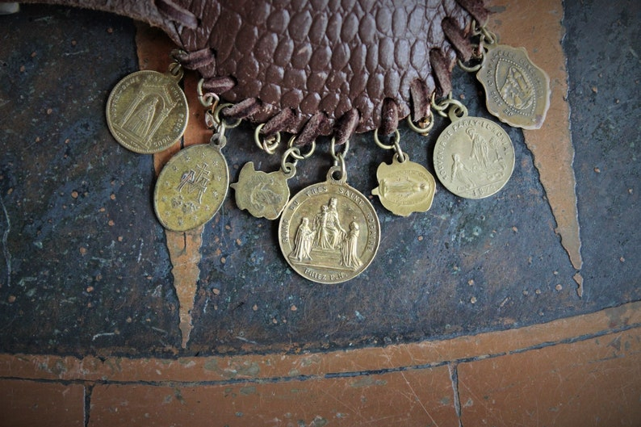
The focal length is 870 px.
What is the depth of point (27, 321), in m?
0.208
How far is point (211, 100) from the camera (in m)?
0.205
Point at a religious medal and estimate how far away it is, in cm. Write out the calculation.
Position in the image: (328, 231)
Endpoints: (320, 282), (341, 153)
Apparent size = √((341 - 320)² + (282 - 153)²) = 131 px
Physical size ≈ 3.1 cm
Depth = focal length · physical size / apparent size = 870 · 3.1 / 131 = 20.6 cm
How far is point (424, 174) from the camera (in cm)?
20.9
